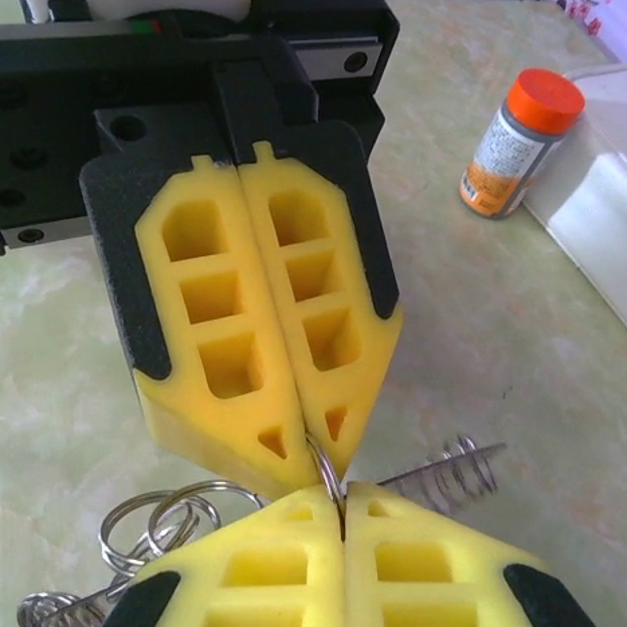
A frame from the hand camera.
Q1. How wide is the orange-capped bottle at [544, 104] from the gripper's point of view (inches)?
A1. ~1.8 in

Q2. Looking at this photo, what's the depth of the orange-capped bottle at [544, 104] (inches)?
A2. ~13.9 in

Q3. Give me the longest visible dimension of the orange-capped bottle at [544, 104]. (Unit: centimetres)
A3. ~11.6 cm

